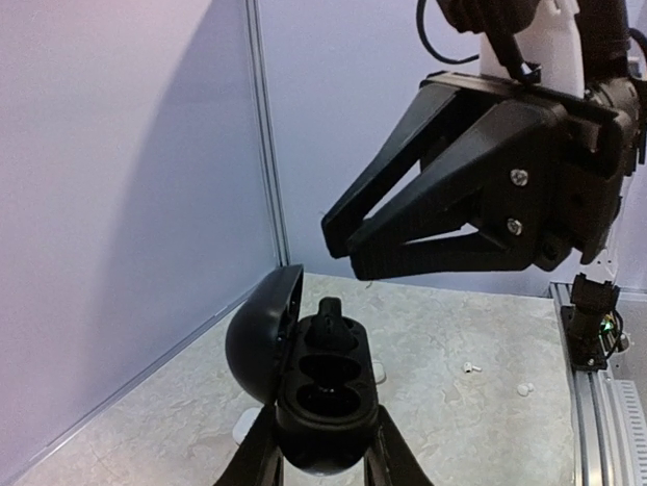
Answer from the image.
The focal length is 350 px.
Hey, which is nearer the camera, the spot at pixel (172,354) or the spot at pixel (431,119)?
a. the spot at pixel (431,119)
b. the spot at pixel (172,354)

a.

Estimate the distance between the camera and the spot at pixel (70,353).
a. 47 centimeters
b. 94 centimeters

a.

distance the spot at pixel (93,27) and the spot at pixel (382,454)
a. 70 centimeters
b. 36 centimeters

a.

In three-dimensional space, how far apart are the spot at pixel (455,246) and the spot at pixel (431,119)?
a. 18 centimeters
b. 2 centimeters
c. 9 centimeters
d. 5 centimeters

d.

Is it the spot at pixel (382,454) or the spot at pixel (455,246) that's closer to the camera?
a. the spot at pixel (382,454)
b. the spot at pixel (455,246)

a.

